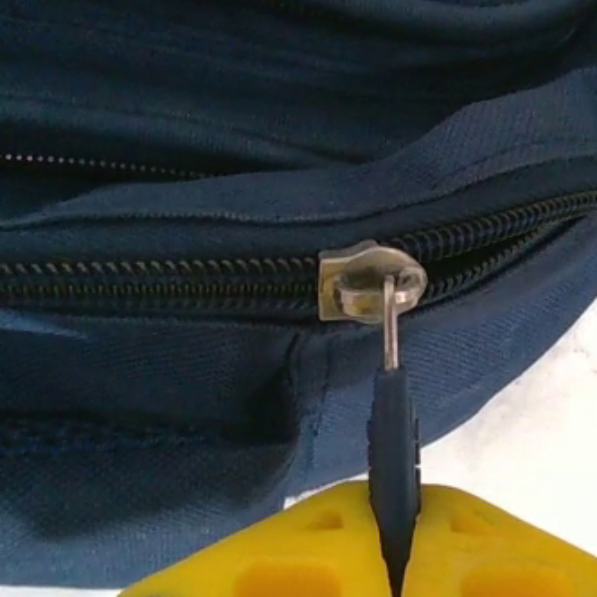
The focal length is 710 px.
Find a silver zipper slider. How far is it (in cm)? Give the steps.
Pixel: (371, 285)
Edges: (319, 284), (401, 313)
Size in the image = √((401 − 319)² + (313 − 284)²) = 87 px
Physical size ≈ 1.3 cm
Depth = focal length × physical size ÷ size in the image = 710 × 1.3 ÷ 87 = 10.6 cm
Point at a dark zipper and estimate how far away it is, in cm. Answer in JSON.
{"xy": [459, 254], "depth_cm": 10.8}
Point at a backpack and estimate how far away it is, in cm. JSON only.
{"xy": [243, 101], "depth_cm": 14.2}
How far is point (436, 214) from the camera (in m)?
0.10
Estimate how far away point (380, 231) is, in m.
0.10
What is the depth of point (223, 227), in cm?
10.0
